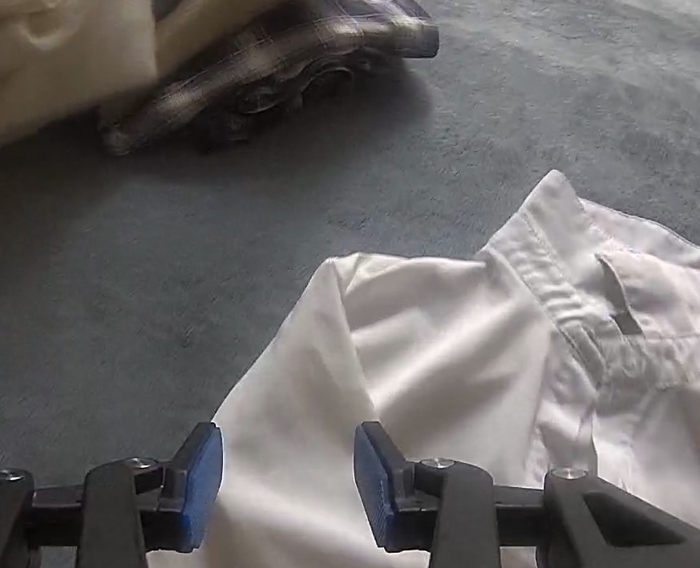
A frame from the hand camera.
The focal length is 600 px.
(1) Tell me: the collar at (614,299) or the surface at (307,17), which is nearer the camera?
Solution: The collar at (614,299)
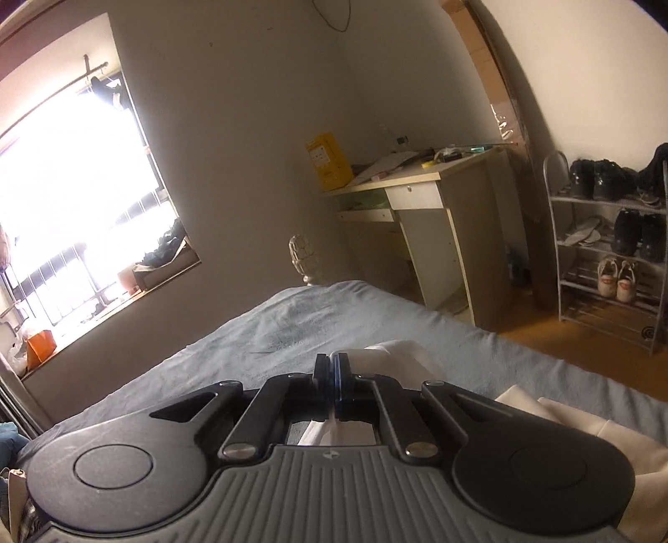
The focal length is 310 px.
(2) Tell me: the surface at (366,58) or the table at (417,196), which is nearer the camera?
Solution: The table at (417,196)
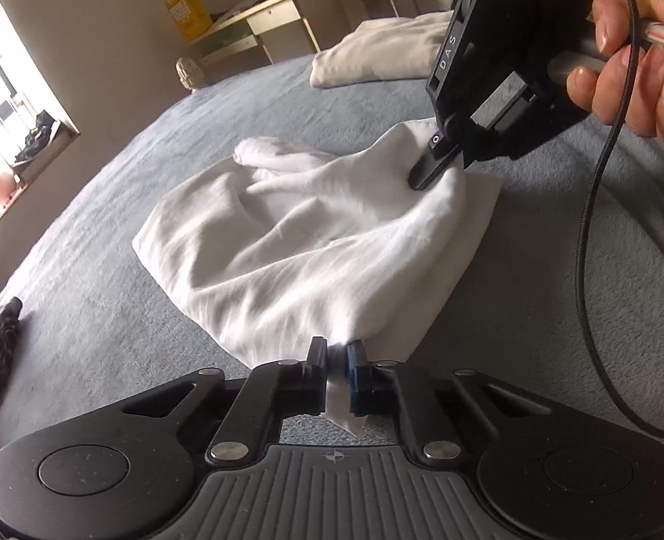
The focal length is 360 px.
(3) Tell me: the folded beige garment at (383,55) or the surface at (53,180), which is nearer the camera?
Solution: The folded beige garment at (383,55)
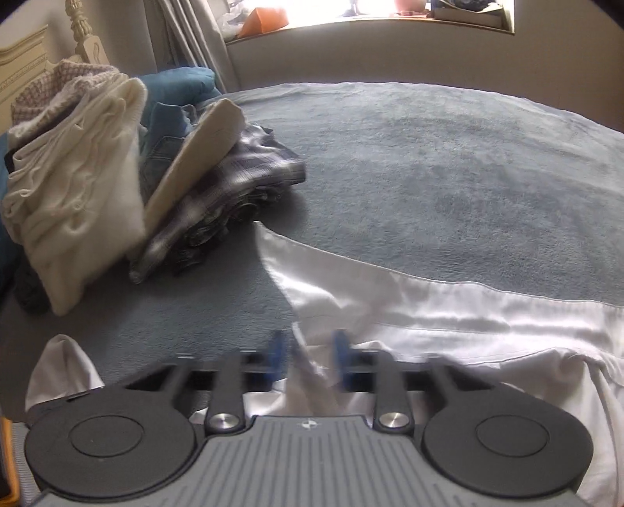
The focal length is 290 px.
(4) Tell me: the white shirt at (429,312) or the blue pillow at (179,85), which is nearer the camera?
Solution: The white shirt
